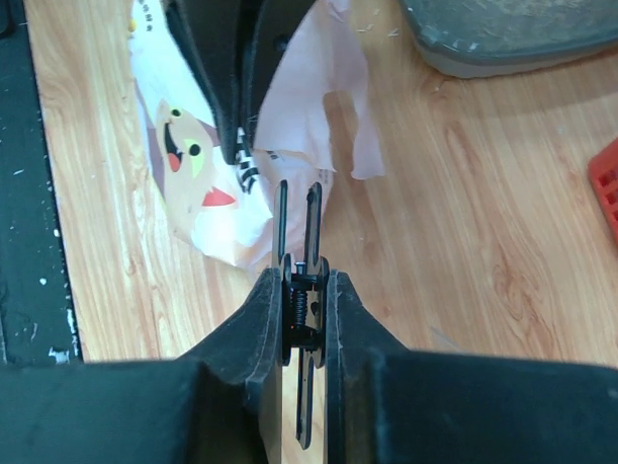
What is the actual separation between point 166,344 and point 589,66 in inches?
17.27

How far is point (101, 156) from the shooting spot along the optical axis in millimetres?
395

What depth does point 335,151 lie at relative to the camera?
0.383 meters

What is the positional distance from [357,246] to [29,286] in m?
0.291

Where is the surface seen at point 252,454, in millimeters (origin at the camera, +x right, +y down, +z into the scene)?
(-9, 33, 65)

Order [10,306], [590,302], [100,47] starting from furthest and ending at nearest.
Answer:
[100,47]
[10,306]
[590,302]

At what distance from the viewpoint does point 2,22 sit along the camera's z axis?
0.414 meters

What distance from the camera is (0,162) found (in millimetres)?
398

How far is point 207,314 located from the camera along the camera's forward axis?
1.207ft

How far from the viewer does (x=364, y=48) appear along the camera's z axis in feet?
1.298

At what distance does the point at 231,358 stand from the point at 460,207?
12.85 inches

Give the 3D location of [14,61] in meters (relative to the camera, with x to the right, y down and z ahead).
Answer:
(-0.286, -0.165, 0.413)

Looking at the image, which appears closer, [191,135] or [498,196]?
[191,135]

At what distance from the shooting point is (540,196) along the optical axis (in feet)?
1.200

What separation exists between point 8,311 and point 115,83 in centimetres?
22.8

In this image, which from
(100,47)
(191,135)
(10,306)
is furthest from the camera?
(100,47)

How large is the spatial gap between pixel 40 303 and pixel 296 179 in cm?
27.5

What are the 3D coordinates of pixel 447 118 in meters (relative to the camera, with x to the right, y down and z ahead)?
(0.121, -0.100, 0.381)

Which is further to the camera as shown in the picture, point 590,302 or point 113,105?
point 113,105

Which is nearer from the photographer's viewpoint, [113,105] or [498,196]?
[498,196]

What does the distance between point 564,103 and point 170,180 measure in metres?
0.335

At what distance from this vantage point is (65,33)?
41.7 centimetres

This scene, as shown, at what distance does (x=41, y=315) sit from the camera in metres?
0.374
